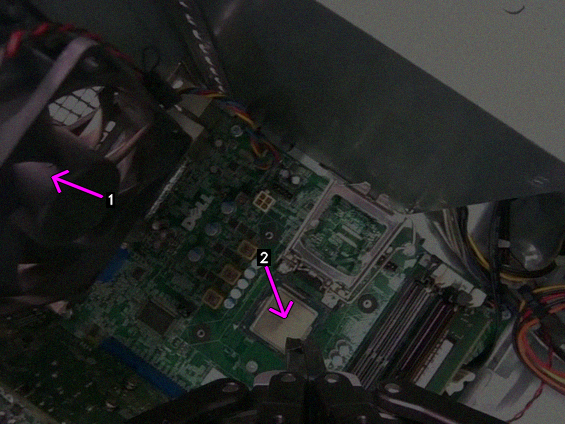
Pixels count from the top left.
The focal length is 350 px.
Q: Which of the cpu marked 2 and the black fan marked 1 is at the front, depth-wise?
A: The black fan
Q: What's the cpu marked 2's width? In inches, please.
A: 1.3 inches
